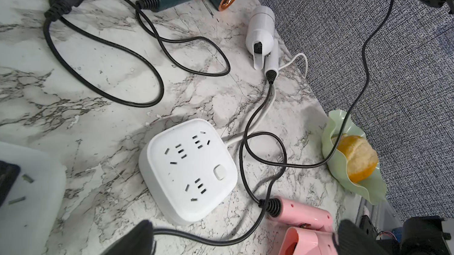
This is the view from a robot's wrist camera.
- Wider than 0.2 metres? I mean the white socket block at pixel x=185, y=162. Write 1 for yes and 0 for no.
- 0
- Can you tell how far the white socket block at pixel x=185, y=162 is from the camera?
- It's 0.219 metres away.
